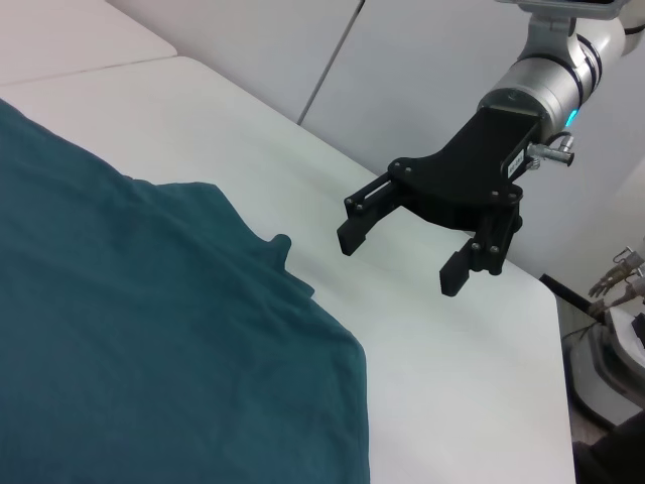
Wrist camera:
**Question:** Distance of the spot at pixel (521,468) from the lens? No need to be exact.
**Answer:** 46 centimetres

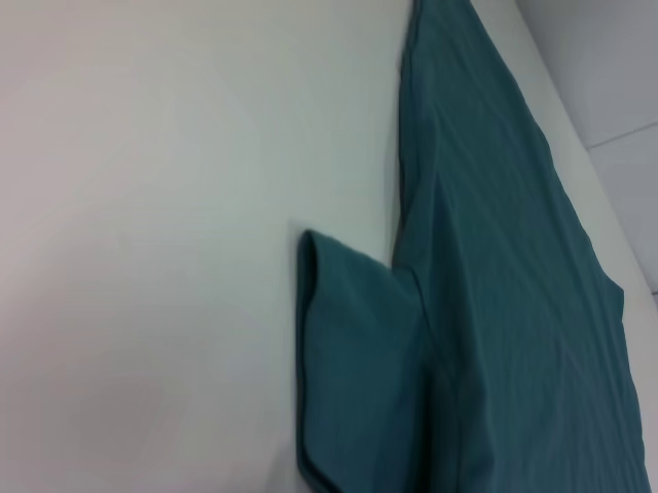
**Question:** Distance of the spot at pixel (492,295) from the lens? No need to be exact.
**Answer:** 42 centimetres

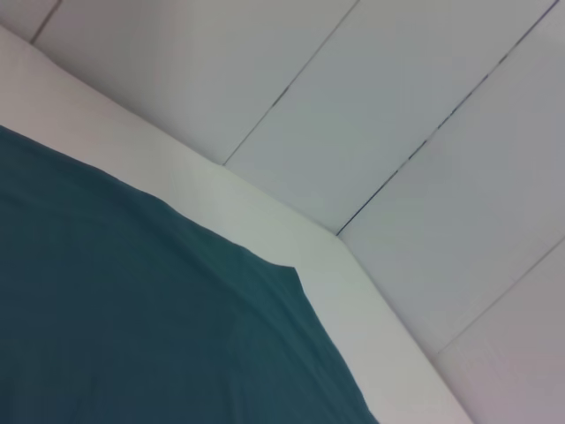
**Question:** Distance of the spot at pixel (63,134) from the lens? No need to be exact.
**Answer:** 65 centimetres

